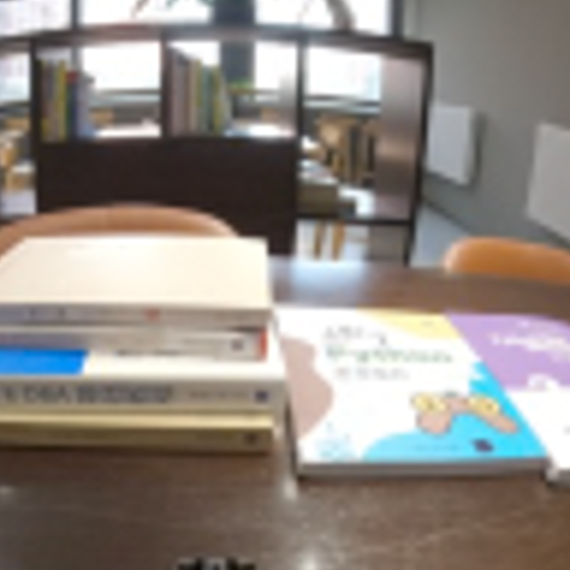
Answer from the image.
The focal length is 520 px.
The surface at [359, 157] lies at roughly 4.297 metres from the camera.
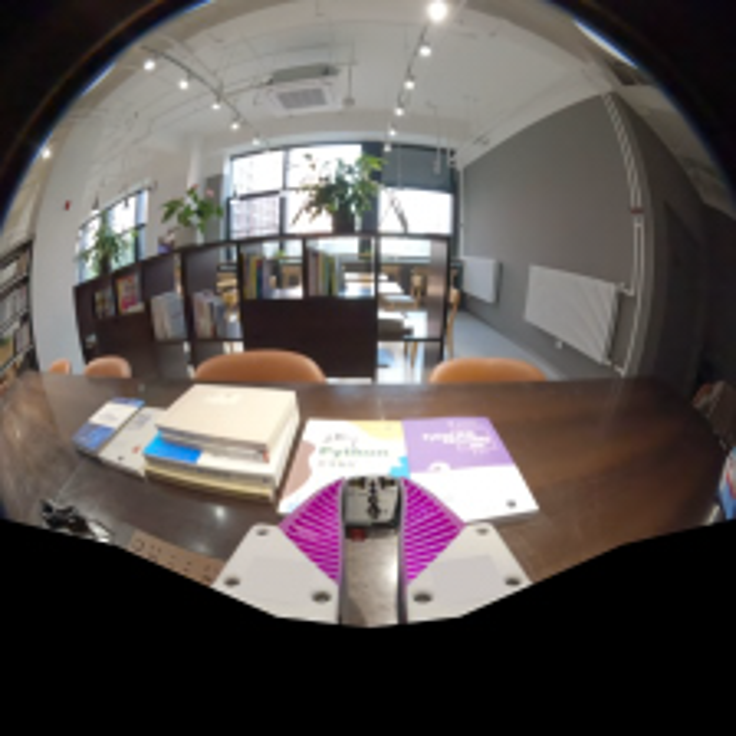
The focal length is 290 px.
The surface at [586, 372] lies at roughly 2.243 metres from the camera.
